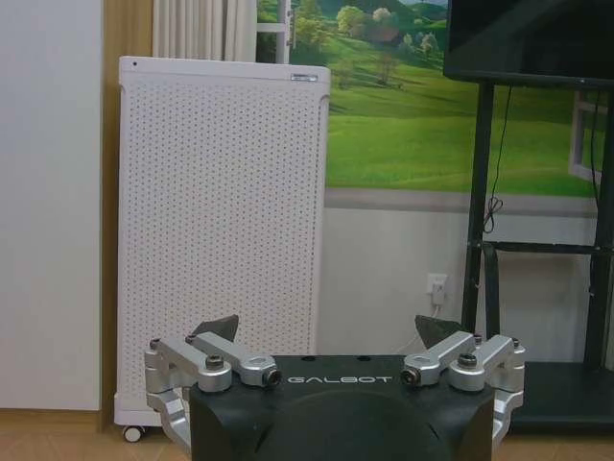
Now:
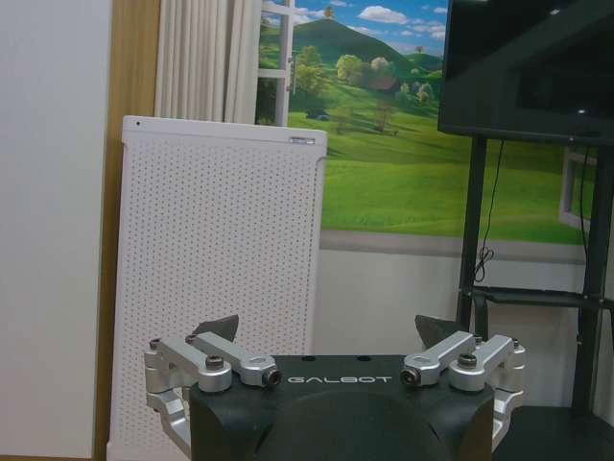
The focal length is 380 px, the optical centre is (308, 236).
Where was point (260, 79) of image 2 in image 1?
[259, 33]
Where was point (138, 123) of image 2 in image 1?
[135, 63]
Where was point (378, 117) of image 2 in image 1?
[381, 70]
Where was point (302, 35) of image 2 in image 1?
out of view
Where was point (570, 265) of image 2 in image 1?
[581, 218]
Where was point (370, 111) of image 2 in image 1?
[373, 64]
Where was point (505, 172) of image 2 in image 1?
[513, 123]
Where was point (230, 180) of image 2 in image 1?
[232, 120]
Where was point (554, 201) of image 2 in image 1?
[564, 153]
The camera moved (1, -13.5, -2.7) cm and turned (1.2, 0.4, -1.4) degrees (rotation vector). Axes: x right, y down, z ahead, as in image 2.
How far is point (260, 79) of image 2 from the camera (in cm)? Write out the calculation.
In image 1: (259, 33)
Lens distortion: small
Without the rotation = (259, 33) rotated by (-1.2, -0.4, 1.4) degrees = (262, 42)
Disparity in y = 42 − 79 = -37 px
Pixels from centre = 42 − 236 = -194 px
Depth = (focal length × move down − pixels from centre × move ahead) ÷ disparity = (380 × (-13.5) − (-194) × (-2.7)) ÷ (-37) = (-5130 − 523.8) ÷ (-37) = -5653.8 ÷ (-37) = 152.8 cm
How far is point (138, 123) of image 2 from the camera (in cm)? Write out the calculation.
In image 1: (135, 63)
Lens distortion: small
Without the rotation = (135, 63) rotated by (-1.2, -0.4, 1.4) degrees = (138, 68)
Disparity in y = 68 − 123 = -55 px
Pixels from centre = 68 − 236 = -168 px
Depth = (focal length × move down − pixels from centre × move ahead) ÷ disparity = (380 × (-13.5) − (-168) × (-2.7)) ÷ (-55) = (-5130 − 453.6) ÷ (-55) = -5583.6 ÷ (-55) = 101.5 cm
